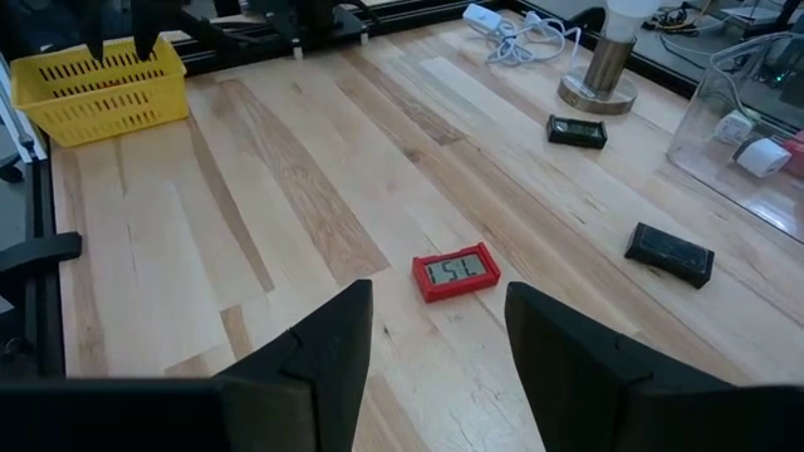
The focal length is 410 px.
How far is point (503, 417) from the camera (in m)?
0.26
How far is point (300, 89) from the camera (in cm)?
52.1
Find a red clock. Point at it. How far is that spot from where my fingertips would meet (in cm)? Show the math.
Where the fingertips would meet: pixel (442, 297), depth ≈ 10.9 cm
Red clock: pixel (461, 271), depth ≈ 31.8 cm
Ahead = object depth − fingertip depth = 31.8 − 10.9 = 20.9 cm
Right of the fingertips ≈ 3.5 cm
Down from the fingertips ≈ 1.5 cm
Distance = √(ahead² + right² + down²) = √(20.9² + 3.5² + 1.5²) = 21.2 cm
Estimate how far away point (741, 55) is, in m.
0.42
